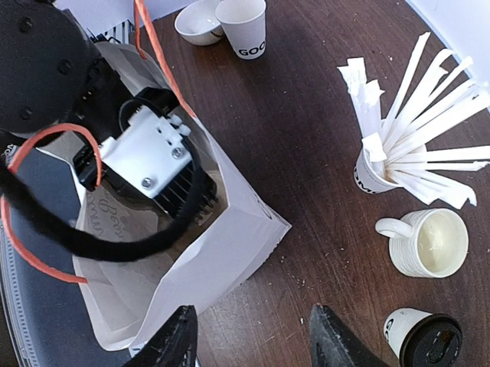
Query: how do i move the hand so it points straight at the lid located at <431, 344>, left/right and up/down
Result: 20.6 cm right, 16.4 cm down
